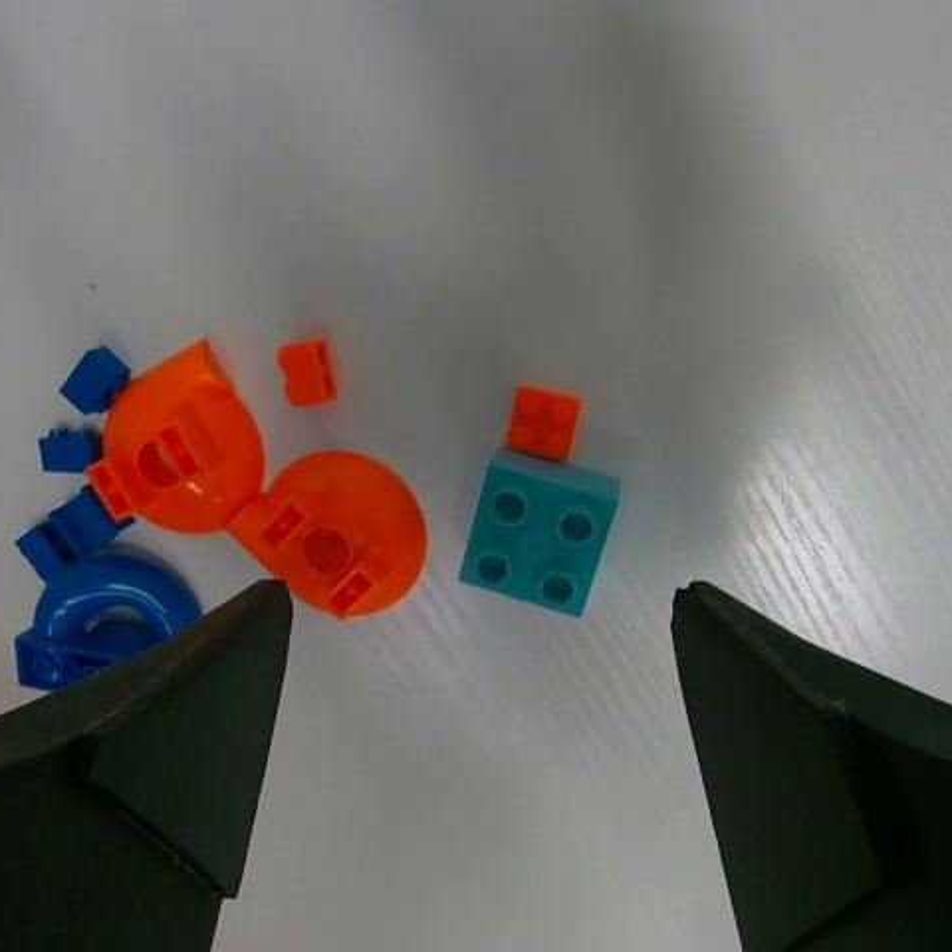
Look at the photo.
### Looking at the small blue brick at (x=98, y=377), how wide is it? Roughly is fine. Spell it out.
thirteen millimetres

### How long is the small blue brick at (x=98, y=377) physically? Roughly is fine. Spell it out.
eighteen millimetres

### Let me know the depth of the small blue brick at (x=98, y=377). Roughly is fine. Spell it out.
two hundred eight millimetres

